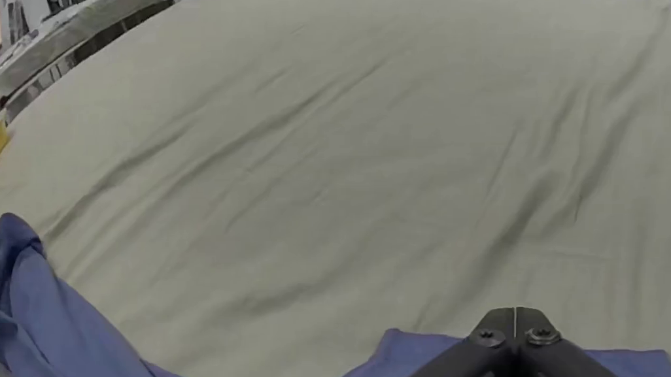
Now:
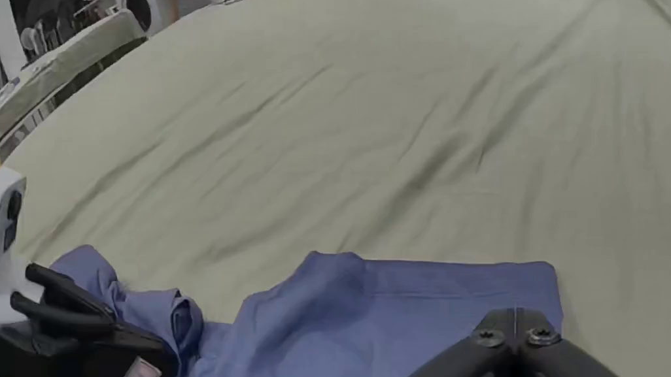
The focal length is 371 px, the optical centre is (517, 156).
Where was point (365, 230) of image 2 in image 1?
[449, 299]
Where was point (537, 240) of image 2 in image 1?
[649, 316]
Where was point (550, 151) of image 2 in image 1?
[652, 205]
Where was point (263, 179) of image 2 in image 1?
[312, 205]
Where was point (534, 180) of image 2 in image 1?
[640, 241]
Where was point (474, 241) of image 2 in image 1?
[582, 316]
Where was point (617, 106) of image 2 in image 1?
out of view
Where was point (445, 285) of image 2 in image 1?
hidden
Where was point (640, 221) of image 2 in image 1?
out of view
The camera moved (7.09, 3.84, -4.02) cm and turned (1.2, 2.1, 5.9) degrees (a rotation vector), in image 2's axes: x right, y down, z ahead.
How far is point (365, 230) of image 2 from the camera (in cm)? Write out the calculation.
Match in image 1: (449, 299)
Lens distortion: too large to triangulate
Depth by eye ≈ 25.2 cm
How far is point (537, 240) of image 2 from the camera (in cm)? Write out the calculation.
Match in image 1: (649, 316)
Lens distortion: too large to triangulate
Depth by eye ≈ 25.0 cm
